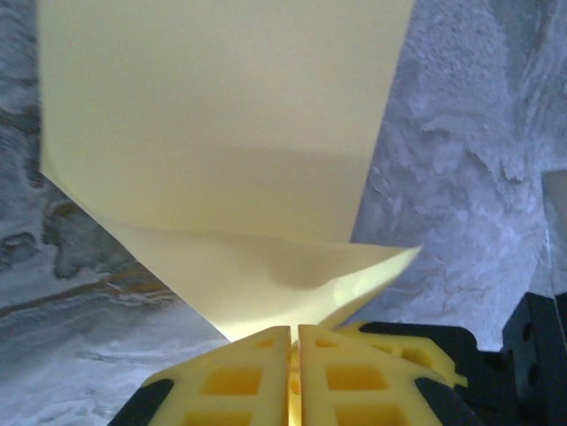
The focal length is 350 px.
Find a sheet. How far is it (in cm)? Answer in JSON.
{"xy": [221, 133], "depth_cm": 9.2}
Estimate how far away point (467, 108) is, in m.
0.156
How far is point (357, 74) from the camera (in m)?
0.113
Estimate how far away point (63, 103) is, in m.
0.070
